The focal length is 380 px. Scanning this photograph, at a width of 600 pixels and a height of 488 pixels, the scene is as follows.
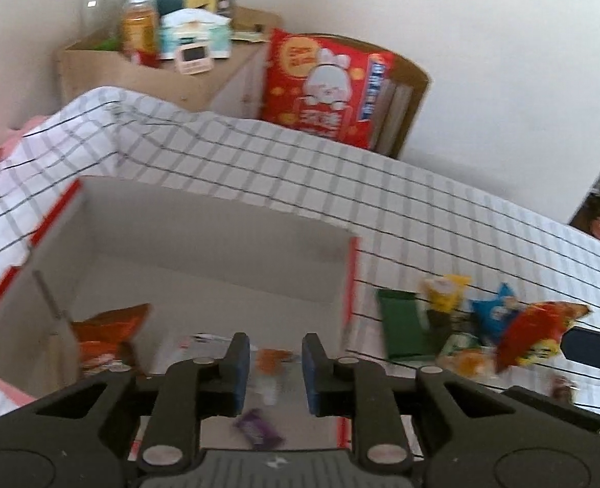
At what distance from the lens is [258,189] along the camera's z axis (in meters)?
0.517

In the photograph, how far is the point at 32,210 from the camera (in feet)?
1.286

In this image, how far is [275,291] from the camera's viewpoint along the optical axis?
396mm

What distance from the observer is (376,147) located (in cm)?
119.4

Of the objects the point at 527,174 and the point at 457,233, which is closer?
the point at 457,233

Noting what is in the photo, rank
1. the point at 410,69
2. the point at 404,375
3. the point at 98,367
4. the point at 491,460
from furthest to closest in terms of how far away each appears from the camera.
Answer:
1. the point at 410,69
2. the point at 404,375
3. the point at 98,367
4. the point at 491,460

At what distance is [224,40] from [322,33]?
0.430 m

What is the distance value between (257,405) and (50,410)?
27.1cm

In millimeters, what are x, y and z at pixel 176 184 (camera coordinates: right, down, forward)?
(-167, -82, 498)

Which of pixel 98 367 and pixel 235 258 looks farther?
pixel 235 258

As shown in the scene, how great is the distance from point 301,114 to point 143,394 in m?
1.038

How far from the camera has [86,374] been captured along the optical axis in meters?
0.254

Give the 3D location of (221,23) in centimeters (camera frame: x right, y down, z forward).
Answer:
(-16.2, -47.4, 71.0)

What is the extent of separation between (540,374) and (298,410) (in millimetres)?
305

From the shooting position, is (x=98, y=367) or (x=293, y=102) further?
(x=293, y=102)

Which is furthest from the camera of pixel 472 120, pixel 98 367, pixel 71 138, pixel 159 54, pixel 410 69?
pixel 472 120

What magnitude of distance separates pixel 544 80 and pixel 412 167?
2.585 feet

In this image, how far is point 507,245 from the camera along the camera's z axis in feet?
1.751

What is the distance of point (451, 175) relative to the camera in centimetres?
127.8

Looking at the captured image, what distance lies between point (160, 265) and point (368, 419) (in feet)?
1.181

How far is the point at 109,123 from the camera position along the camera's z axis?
19.77 inches

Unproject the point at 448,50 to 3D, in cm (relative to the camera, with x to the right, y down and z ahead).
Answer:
(45.4, -57.8, 98.5)

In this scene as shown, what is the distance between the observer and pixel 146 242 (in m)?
0.371
